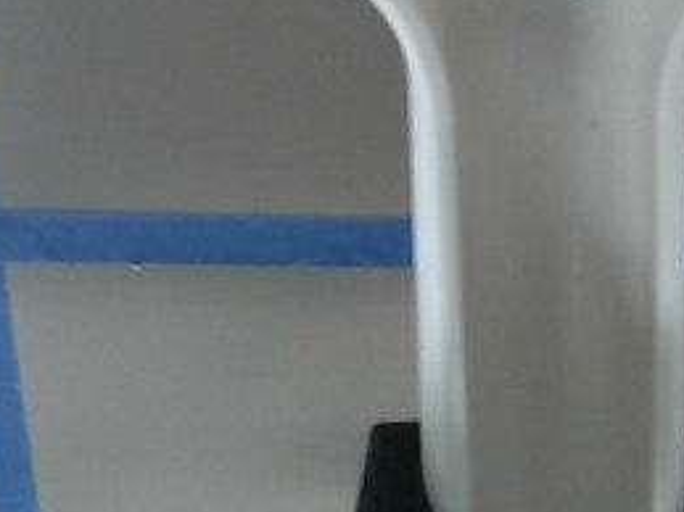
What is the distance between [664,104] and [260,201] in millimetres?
100

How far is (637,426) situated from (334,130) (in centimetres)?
9.3

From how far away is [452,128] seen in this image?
5.51 inches

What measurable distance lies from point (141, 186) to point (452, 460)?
0.331 feet

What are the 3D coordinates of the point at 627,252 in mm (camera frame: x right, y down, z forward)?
(33, 0, 140)

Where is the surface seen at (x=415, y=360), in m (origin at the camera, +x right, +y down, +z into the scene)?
(0.014, 0.020, 0.229)

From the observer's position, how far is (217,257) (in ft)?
0.738

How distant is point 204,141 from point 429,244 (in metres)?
0.086

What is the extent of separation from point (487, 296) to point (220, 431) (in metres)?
0.107

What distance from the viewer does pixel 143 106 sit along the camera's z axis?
217 millimetres

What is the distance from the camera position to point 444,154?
14.0cm

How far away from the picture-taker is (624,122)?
13.8 cm

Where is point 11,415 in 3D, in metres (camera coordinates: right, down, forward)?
(-0.063, 0.031, 0.241)

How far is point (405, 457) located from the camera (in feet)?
0.469

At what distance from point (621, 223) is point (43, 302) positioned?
128 millimetres

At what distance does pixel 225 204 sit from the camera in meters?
0.221

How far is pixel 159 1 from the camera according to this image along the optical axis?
0.210 m

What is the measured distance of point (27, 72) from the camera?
0.217m
